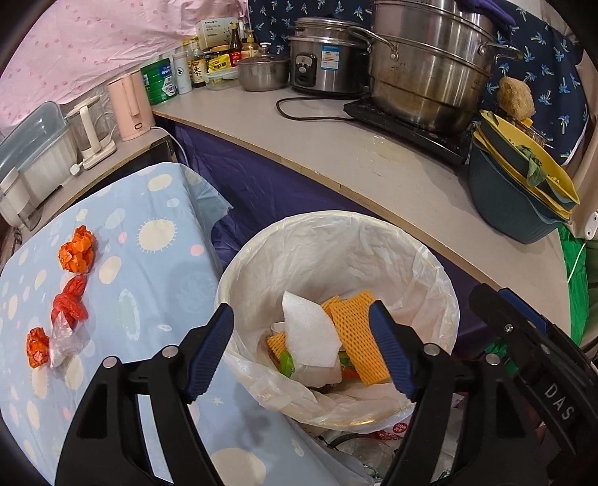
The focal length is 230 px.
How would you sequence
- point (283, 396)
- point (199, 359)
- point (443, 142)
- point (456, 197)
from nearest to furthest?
point (199, 359) < point (283, 396) < point (456, 197) < point (443, 142)

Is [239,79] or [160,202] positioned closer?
[160,202]

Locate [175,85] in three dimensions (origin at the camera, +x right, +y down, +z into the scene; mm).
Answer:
(-507, -640, 668)

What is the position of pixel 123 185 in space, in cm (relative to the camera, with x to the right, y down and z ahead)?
(-36.7, -11.9, 36.3)

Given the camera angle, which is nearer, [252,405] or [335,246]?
[252,405]

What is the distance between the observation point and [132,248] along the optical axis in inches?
10.72

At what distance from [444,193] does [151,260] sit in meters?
0.455

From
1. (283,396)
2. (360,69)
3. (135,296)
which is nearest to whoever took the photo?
(283,396)

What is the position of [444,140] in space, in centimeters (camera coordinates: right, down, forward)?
(28.7, -20.3, 35.8)

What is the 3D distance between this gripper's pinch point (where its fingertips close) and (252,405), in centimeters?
13.7

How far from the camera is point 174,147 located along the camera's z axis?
25.29 inches

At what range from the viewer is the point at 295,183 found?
49.7cm

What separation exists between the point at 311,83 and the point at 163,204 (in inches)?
20.30

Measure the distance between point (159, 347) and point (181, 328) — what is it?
36 mm

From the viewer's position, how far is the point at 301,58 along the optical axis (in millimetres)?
493

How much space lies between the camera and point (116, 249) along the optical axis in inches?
10.53

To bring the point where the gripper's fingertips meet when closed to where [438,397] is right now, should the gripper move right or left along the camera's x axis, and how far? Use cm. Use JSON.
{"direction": "right", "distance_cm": 4.2}

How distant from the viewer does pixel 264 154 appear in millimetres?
382

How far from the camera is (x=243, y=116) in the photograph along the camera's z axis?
48.2 centimetres

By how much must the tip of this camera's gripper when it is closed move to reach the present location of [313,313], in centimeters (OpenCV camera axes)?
(2.0, 6.8, 19.5)

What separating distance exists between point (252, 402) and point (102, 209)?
41.7cm

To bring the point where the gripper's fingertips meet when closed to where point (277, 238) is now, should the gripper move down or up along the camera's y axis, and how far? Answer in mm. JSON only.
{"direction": "up", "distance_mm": 40}

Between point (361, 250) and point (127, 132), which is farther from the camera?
point (127, 132)

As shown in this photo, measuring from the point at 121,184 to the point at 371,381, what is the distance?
565mm

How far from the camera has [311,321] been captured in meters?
0.316

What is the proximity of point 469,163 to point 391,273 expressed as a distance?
255 mm

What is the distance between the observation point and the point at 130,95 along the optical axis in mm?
470
